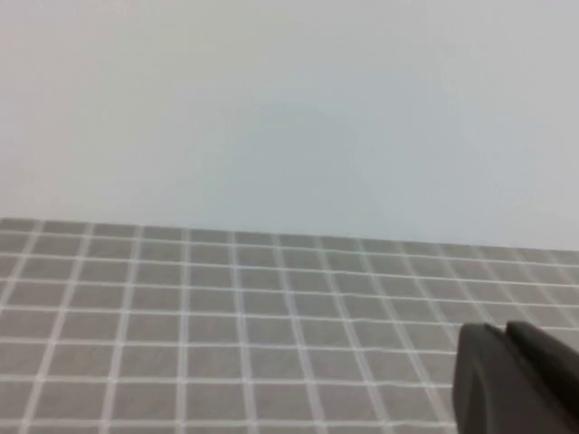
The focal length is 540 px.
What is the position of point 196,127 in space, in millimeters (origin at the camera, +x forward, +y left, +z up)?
(507, 83, 89)

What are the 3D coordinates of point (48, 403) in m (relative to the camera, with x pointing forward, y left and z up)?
(0.351, 0.152, -0.115)

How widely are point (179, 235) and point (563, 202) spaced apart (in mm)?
431

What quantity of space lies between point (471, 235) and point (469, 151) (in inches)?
4.24

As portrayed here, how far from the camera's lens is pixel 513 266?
605 millimetres

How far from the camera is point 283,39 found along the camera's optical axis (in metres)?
0.479

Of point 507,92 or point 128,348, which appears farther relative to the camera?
point 507,92

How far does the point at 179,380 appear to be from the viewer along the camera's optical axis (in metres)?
0.386

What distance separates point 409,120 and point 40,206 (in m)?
0.365

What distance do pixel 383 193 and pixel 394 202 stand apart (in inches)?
0.78

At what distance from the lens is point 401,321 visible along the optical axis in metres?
0.488

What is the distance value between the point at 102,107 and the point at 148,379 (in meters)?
0.242

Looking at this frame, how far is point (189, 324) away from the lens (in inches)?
17.19

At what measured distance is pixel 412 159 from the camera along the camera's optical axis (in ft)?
1.847

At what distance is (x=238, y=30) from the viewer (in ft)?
1.540

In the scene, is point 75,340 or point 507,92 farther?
point 507,92

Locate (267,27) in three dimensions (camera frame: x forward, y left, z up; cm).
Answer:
(47.2, 1.6, 17.0)

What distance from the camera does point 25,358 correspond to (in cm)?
38.0

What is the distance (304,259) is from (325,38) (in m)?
0.209

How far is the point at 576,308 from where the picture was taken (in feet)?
1.814

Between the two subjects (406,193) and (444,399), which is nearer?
(444,399)
